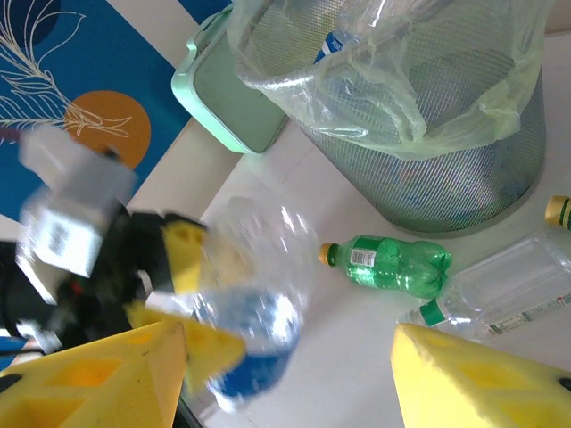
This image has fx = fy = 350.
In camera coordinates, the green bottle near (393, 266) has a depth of 382 millimetres.
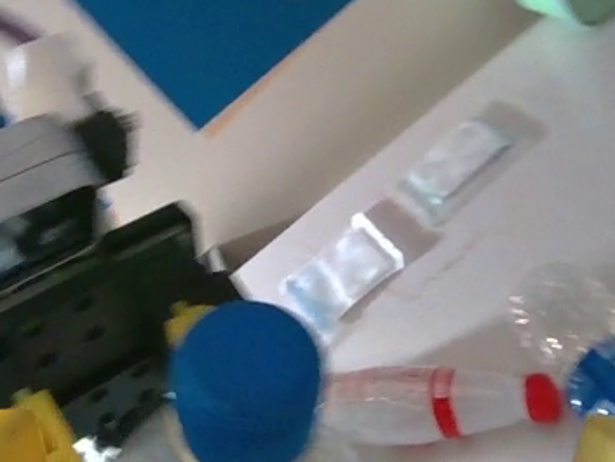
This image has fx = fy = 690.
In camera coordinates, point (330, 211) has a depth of 722 millimetres.
